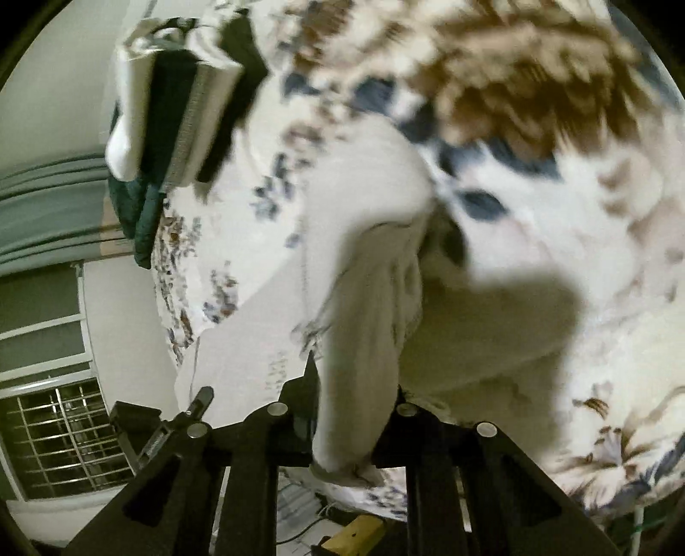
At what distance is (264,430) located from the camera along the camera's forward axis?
0.069 m

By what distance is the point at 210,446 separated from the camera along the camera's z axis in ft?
0.203

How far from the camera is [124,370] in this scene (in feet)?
3.246

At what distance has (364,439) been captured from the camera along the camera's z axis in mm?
68

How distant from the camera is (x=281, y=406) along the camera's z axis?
0.081 metres

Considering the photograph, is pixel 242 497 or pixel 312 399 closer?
pixel 242 497

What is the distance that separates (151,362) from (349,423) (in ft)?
4.838

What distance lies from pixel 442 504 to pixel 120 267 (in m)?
1.732

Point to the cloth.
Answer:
(368, 325)

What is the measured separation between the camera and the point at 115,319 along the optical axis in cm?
104.4

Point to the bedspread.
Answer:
(535,180)

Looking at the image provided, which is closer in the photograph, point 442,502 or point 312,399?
point 442,502

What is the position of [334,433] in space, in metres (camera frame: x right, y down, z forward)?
(-0.002, 0.039, 0.065)

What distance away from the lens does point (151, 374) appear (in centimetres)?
107.3

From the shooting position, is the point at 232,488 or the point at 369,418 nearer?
the point at 232,488

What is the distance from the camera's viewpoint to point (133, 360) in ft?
3.412

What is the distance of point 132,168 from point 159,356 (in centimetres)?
122.2

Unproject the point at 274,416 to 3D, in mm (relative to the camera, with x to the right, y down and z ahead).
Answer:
(-21, 40, 76)

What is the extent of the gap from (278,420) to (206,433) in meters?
0.023
